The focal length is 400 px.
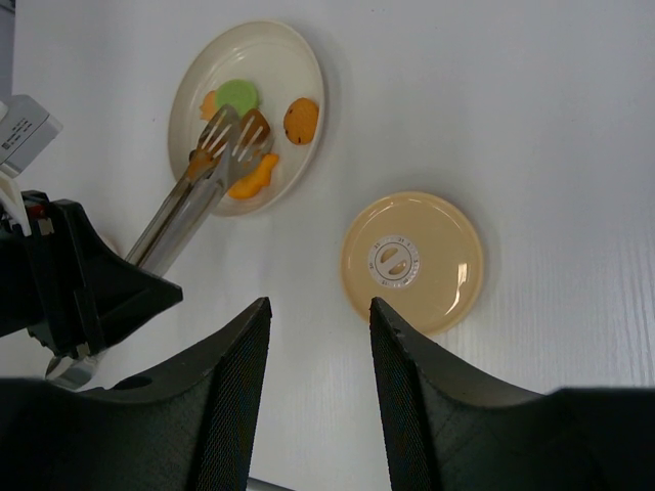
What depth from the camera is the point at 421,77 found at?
33.1 cm

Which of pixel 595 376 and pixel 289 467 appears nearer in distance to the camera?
pixel 595 376

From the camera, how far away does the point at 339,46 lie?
370 mm

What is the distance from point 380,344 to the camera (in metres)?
0.118

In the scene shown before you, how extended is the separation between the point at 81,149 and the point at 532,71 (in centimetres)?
57.5

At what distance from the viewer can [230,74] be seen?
0.425 m

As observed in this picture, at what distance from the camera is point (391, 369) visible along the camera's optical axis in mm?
98

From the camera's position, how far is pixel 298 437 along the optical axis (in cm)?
36.6

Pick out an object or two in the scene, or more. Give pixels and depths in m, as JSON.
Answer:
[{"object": "plate", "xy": [291, 62], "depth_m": 0.387}]

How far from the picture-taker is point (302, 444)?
36.4cm

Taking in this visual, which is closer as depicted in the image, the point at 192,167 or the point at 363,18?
the point at 192,167

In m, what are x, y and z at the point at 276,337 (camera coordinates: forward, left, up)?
(0.385, 0.048, -0.085)

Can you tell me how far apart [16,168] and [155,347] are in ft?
0.965

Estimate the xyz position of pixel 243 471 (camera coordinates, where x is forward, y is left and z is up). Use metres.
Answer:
(0.099, 0.021, -0.055)

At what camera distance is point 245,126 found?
1.181ft

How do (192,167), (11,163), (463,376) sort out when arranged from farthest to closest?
(192,167) > (11,163) > (463,376)

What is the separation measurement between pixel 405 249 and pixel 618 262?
142mm

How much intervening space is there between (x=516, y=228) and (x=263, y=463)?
1.024ft
